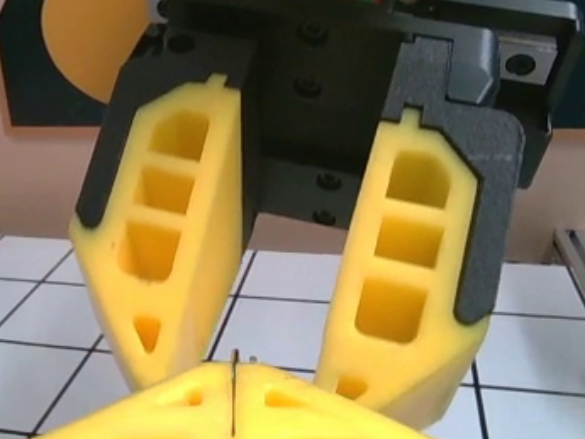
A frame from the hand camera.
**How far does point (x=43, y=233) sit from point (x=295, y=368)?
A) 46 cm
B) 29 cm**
A

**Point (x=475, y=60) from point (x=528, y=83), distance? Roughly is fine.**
3 cm

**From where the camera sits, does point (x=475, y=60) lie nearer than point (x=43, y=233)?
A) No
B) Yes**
B

